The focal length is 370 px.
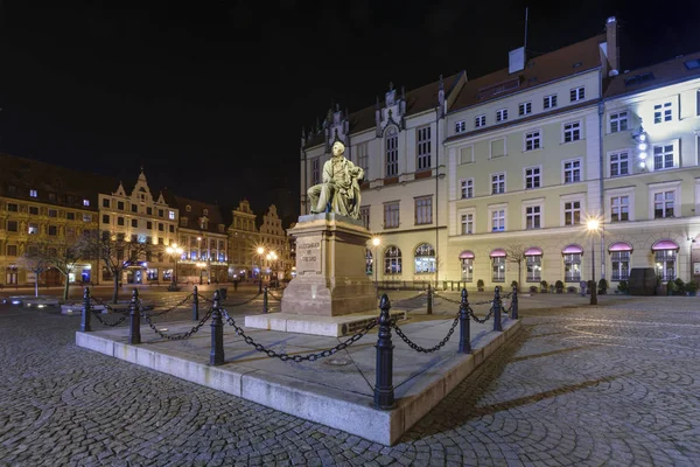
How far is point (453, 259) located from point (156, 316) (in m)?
27.9

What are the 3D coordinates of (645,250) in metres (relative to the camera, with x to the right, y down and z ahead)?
(21.31, 1.22, 26.98)

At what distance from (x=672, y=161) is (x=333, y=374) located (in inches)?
1279

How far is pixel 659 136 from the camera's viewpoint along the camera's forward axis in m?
27.0

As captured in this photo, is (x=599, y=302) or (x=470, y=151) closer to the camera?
(x=599, y=302)

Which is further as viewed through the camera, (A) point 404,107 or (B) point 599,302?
(A) point 404,107

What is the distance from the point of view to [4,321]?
13.4 metres

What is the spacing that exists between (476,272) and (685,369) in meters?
28.9

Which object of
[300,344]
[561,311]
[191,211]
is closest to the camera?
[300,344]

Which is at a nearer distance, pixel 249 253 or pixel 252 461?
pixel 252 461

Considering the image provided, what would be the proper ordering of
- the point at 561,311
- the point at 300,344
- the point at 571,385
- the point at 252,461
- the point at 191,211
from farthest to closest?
the point at 191,211, the point at 561,311, the point at 300,344, the point at 571,385, the point at 252,461

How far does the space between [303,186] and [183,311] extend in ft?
107

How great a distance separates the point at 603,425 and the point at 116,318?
52.7 feet

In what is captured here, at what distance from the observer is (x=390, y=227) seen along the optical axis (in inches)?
1631

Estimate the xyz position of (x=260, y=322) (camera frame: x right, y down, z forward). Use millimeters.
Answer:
(-2189, 2189, 9188)

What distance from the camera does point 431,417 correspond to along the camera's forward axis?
4402mm

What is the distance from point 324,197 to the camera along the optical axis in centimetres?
978

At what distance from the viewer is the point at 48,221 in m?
49.1

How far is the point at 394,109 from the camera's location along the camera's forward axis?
4153cm

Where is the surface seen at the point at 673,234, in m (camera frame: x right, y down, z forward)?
(22.53, 0.04, 26.06)

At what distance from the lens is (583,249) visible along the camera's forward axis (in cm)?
2931

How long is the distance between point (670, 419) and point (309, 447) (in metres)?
4.16

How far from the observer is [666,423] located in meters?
4.25
